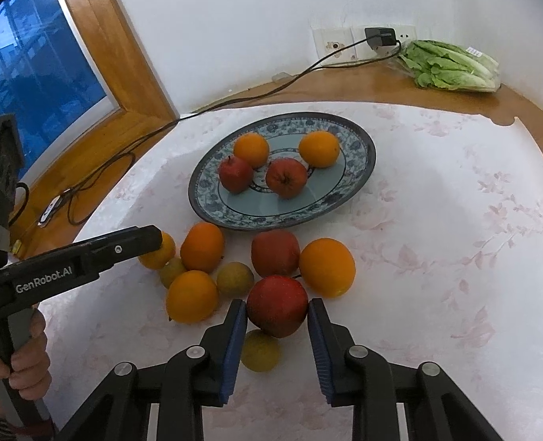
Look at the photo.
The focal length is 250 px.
the bagged lettuce at pixel (453, 68) camera distance (centimetres): 26.7
camera-to-small greenish-yellow fruit at pixel (260, 351) distance (centimetres): 11.2
farther from camera (the blue patterned plate at pixel (362, 175) vs the red apple at pixel (277, 304)): blue patterned plate
farthest of point (199, 72) and the white flowered tablecloth at pixel (457, 254): point (199, 72)
excess range of point (329, 302) relative to point (283, 375) (centimetres): 2.2
